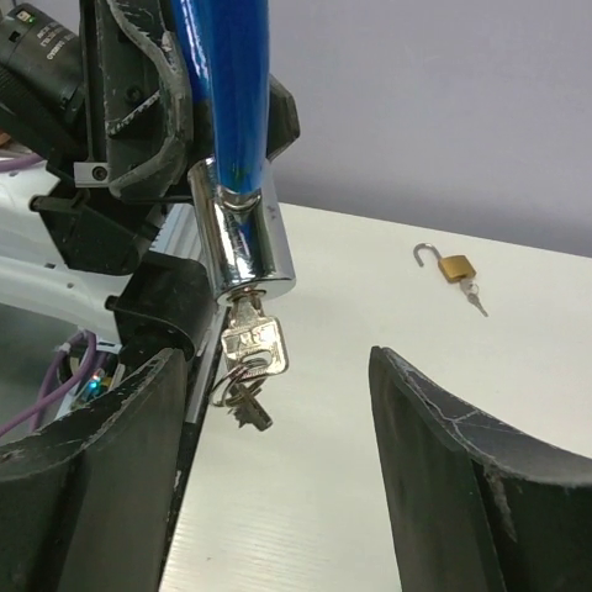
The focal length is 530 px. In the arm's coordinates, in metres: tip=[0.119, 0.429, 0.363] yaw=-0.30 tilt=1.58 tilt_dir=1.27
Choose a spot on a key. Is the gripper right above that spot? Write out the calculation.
Key: pixel (252, 338)
Where the gripper would land: (277, 357)
Error right in the image: about -0.007 m
Error up in the image: about 0.003 m
Image right, in the arm's axes = (cos(yaw), sin(yaw)) = (cos(-0.30), sin(-0.30)) = (0.955, -0.296)
Image up, in the arm's axes = (-sin(yaw), cos(yaw)) = (0.296, 0.955)
Move = error right * image right + error up * image up = -0.007 * (0.955, -0.296) + 0.003 * (0.296, 0.955) = (-0.006, 0.005) m
Target = tip + move = (0.119, 0.429) + (-0.006, 0.005) = (0.113, 0.434) m
Length of the move = sqrt((-0.006)^2 + 0.005^2) = 0.008 m
Lined up (within 0.02 m)? 0.008 < 0.02, so yes
